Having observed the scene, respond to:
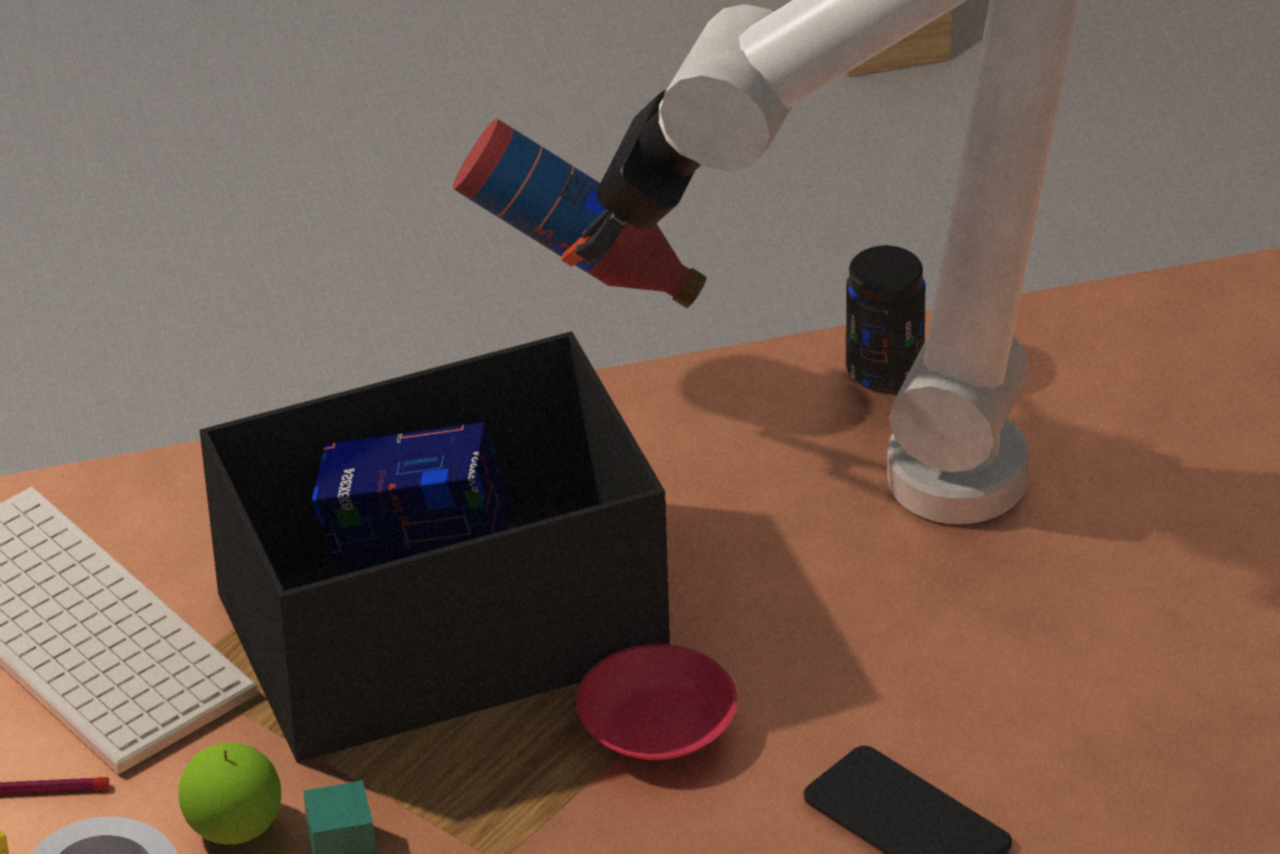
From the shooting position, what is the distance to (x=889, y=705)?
3689mm

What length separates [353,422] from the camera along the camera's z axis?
12.252 feet

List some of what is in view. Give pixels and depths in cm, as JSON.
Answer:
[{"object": "bowl", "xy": [656, 701], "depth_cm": 369.2}, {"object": "bottle", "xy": [566, 212], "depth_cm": 381.3}]

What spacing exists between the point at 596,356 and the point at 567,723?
179.4cm

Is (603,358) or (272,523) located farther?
(603,358)

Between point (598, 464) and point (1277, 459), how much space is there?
55.1 cm

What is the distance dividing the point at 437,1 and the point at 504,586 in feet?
7.971

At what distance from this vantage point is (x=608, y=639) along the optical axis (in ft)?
12.132

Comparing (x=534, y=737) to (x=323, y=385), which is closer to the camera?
(x=534, y=737)

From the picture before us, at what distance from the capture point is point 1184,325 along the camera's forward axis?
4.014 meters

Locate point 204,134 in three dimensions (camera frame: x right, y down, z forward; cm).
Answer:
(-51.4, -34.5, 577.5)

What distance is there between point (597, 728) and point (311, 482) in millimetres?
303

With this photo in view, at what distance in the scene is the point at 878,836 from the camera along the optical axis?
3574 mm

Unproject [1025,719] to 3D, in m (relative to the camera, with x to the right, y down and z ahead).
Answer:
(0.290, 0.220, 3.673)

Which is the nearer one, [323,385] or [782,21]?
[782,21]

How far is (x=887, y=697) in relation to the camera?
3695 mm

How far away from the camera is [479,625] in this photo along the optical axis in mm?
3639

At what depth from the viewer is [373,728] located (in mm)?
3665
